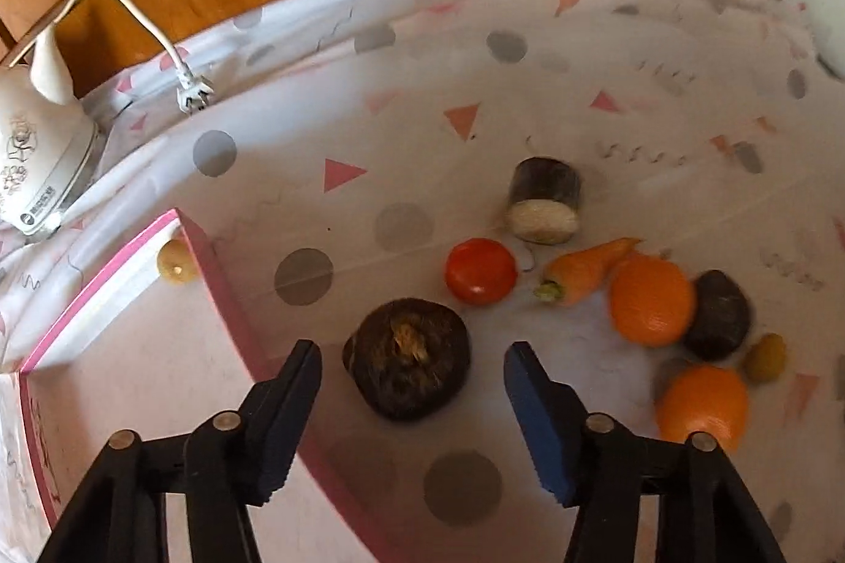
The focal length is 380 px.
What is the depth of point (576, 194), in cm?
15.2
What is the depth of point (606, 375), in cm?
13.8
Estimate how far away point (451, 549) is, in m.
0.110
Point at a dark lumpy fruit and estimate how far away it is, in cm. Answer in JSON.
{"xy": [408, 356], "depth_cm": 12.9}
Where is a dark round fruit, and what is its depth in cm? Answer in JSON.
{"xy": [721, 323], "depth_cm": 12.0}
